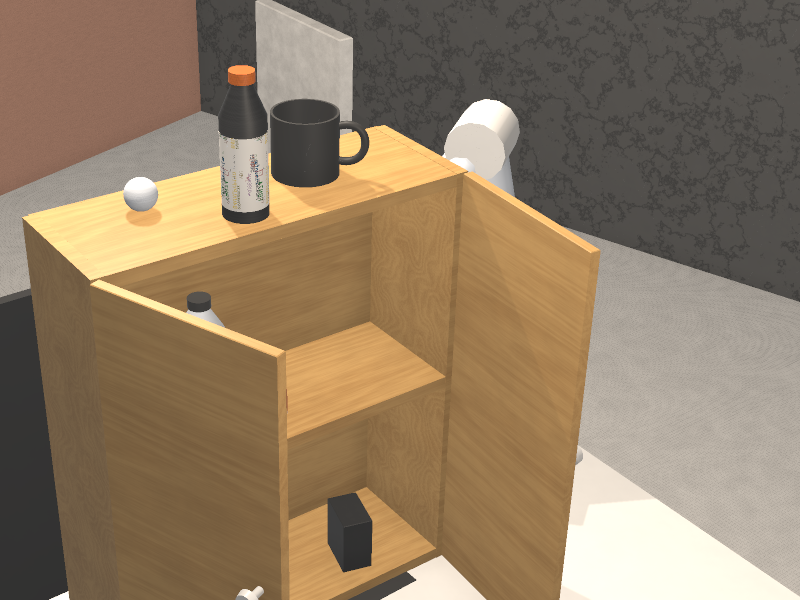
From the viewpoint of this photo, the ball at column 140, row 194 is 1.52 m away.
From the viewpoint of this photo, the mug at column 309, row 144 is 1.59 m away.
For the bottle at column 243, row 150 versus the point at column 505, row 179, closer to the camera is the bottle at column 243, row 150.
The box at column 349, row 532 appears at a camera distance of 1.87 m.
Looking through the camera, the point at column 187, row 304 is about 1.66 m away.
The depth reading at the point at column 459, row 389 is 1.81 m.
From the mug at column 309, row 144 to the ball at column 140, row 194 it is 0.21 m.
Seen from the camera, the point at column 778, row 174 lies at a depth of 4.26 m.
